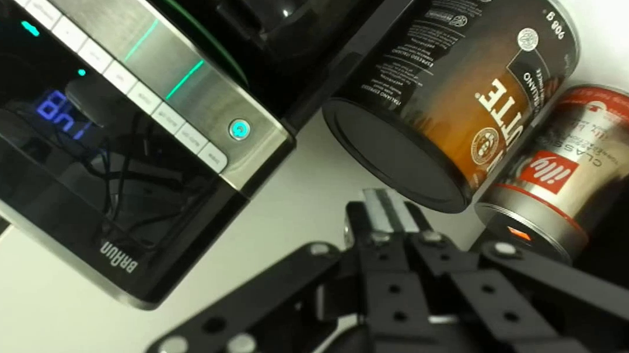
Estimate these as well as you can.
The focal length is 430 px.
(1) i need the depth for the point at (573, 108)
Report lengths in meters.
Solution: It's 0.384 meters away.
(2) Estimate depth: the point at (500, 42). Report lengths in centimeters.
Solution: Roughly 33.6 centimeters.
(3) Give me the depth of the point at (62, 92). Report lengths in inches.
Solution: Roughly 8.7 inches.
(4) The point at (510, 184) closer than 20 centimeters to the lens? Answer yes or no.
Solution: no
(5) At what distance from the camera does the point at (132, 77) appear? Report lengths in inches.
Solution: Roughly 8.8 inches.
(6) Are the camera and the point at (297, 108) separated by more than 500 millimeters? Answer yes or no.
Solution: no
